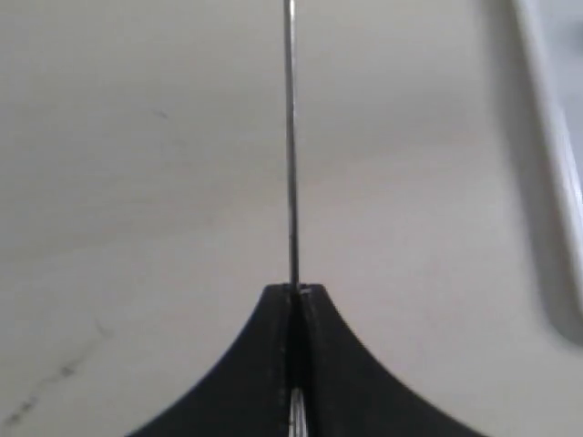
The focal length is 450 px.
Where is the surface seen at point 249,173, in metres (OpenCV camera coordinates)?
(-0.021, -0.013, 0.231)

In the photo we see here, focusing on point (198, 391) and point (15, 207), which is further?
point (15, 207)

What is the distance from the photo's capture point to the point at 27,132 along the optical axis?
8.66 inches

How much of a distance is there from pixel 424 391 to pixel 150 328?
139mm

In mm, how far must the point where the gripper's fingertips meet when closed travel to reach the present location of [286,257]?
107

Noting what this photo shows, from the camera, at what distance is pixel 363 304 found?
0.751 ft

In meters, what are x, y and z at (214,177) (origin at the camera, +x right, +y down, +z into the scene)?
(-0.038, -0.011, 0.228)

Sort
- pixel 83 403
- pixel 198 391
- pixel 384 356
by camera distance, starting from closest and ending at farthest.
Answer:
pixel 198 391 → pixel 83 403 → pixel 384 356

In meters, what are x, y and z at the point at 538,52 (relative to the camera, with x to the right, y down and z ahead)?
(0.143, -0.084, 0.260)

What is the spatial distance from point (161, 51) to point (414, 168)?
14.7cm

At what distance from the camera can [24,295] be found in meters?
0.209

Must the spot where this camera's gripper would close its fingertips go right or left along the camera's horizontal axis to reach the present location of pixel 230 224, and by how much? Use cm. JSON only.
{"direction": "left", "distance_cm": 3.1}

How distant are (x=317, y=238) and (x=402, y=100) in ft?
0.295

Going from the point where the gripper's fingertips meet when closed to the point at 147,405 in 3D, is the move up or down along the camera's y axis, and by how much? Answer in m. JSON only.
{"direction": "down", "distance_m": 0.064}

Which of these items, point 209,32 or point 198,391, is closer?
point 198,391

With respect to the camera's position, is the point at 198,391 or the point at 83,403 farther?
the point at 83,403

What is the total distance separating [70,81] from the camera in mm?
226

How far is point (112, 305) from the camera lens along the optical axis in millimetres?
213

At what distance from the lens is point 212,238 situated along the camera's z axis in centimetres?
22.3

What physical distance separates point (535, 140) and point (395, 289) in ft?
0.375

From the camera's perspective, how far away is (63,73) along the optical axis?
0.226 metres

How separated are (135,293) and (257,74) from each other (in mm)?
127

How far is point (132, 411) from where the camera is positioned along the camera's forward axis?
208 mm

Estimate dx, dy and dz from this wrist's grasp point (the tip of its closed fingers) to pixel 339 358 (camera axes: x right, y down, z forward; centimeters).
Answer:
(0.7, -0.3, -4.0)

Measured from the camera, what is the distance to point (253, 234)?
226mm

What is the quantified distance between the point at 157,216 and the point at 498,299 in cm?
18.2

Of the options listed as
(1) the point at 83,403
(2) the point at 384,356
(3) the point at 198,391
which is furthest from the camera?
(2) the point at 384,356
